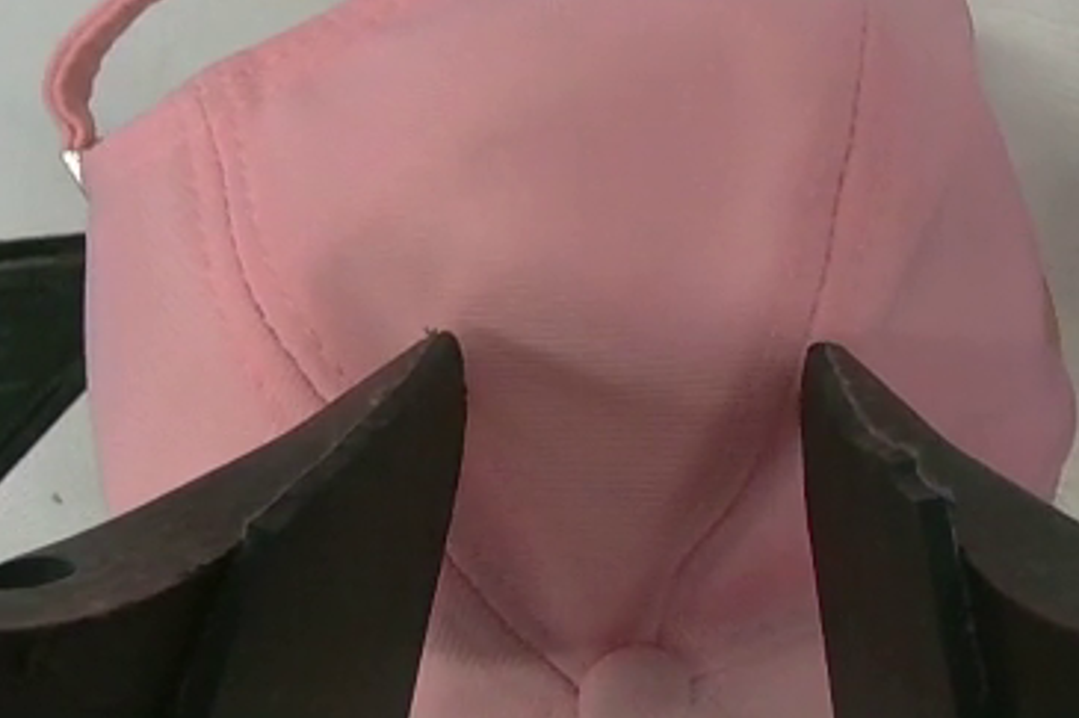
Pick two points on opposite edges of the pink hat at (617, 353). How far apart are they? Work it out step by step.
Physical size ≈ 14.4 cm
Opposite edges: (105, 465), (1038, 262)
Size in pixels = √((1038 - 105)² + (465 - 262)²) = 955 px
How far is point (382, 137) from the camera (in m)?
0.153
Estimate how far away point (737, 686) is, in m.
0.164
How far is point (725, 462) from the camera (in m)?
0.157
